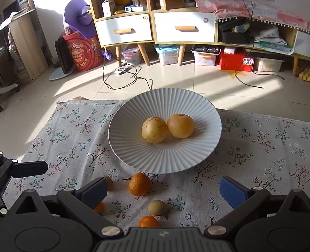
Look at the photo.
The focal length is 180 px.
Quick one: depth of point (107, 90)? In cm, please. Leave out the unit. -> 108.9
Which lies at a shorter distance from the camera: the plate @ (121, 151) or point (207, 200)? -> point (207, 200)
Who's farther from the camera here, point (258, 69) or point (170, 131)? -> point (258, 69)
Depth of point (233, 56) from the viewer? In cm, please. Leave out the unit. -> 101.5
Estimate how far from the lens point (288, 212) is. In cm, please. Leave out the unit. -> 5.4
